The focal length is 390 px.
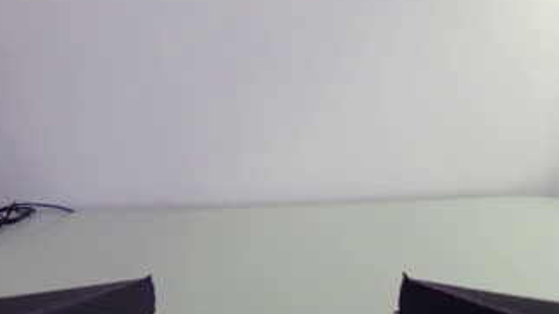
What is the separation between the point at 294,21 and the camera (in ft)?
2.481

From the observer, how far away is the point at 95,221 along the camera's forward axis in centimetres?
69.2

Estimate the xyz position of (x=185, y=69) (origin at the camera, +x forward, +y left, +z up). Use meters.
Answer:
(0.744, 0.183, 0.173)

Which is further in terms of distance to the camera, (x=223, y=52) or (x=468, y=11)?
(x=468, y=11)

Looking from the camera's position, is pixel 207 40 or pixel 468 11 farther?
pixel 468 11

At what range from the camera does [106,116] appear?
73.6cm

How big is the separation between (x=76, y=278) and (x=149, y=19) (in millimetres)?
500

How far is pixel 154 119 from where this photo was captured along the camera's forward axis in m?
0.753

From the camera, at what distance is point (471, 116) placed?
0.856 metres

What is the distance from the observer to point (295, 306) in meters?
0.433

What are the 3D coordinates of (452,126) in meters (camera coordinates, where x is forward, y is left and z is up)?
(0.853, -0.404, 0.075)

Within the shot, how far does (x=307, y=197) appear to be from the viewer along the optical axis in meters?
0.831

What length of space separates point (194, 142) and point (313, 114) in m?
0.247

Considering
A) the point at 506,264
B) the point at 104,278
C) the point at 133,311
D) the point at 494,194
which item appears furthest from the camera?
the point at 494,194

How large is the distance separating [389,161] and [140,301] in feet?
2.629

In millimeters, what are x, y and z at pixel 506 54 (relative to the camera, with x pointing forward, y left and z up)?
(841, -565, 265)

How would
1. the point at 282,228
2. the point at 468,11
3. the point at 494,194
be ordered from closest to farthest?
1. the point at 282,228
2. the point at 468,11
3. the point at 494,194

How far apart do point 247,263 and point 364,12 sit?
55.5 centimetres

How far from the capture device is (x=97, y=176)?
2.480 feet

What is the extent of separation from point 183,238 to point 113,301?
573 millimetres

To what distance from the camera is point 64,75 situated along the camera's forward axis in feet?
2.309

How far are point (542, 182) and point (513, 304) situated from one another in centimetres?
111.6

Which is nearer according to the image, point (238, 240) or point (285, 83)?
point (238, 240)
